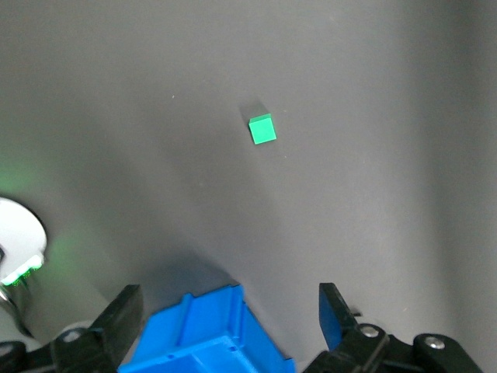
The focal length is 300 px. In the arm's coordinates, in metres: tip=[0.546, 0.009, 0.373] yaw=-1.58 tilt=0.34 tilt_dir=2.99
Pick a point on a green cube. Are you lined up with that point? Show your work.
Green cube: at (261, 126)
Going straight down, the gripper lands at: (254, 138)
Offset right in the picture ~ 0.011 m
Offset up in the picture ~ 0.020 m
Picture right, in the arm's axes = (cos(yaw), sin(yaw)) = (cos(-1.58), sin(-1.58)) = (-0.009, -1.000)
Picture up, in the arm's axes = (-sin(yaw), cos(yaw)) = (1.000, -0.009)
Move = offset right * picture right + offset up * picture up = 0.011 * (-0.009, -1.000) + 0.020 * (1.000, -0.009) = (0.020, -0.011) m
New position = tip + move = (0.546, 0.009) + (0.020, -0.011) = (0.566, -0.002) m
Distance to move = sqrt(0.020**2 + (-0.011)**2) = 0.023 m
Lined up (within 0.02 m)? 0.023 >= 0.02, so no
